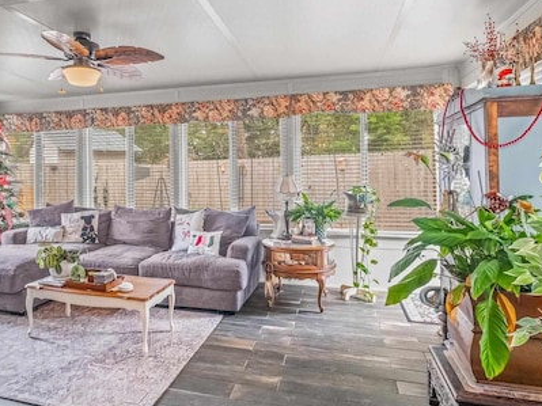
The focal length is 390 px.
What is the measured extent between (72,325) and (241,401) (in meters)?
1.82

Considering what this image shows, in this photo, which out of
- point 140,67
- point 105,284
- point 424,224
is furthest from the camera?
point 140,67

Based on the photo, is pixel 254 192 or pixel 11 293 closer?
pixel 11 293

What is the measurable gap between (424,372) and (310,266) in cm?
136

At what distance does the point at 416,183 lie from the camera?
4786 mm

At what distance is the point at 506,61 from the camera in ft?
9.43

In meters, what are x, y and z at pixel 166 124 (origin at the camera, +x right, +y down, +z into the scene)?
(-1.47, -1.10, 5.23)

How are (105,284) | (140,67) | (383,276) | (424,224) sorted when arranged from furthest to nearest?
(383,276)
(140,67)
(105,284)
(424,224)

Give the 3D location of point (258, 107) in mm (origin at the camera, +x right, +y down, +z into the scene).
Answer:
(-176, -1220, 4936)

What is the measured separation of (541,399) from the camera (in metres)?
1.40

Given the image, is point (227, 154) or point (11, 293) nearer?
point (11, 293)

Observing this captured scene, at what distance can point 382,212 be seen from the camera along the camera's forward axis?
4.89 meters

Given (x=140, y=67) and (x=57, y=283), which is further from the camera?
(x=140, y=67)

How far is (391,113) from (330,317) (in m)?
2.47

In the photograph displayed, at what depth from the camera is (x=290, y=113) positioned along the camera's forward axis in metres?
4.91

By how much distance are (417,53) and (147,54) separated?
275 centimetres

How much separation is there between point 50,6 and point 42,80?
7.93 feet

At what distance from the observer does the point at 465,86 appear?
447 centimetres

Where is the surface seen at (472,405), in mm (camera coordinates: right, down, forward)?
(626, 641, 1416)

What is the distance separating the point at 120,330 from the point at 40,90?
3655 millimetres

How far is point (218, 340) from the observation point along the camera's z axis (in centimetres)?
324

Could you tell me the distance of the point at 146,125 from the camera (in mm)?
5308

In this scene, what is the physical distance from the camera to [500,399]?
4.59ft
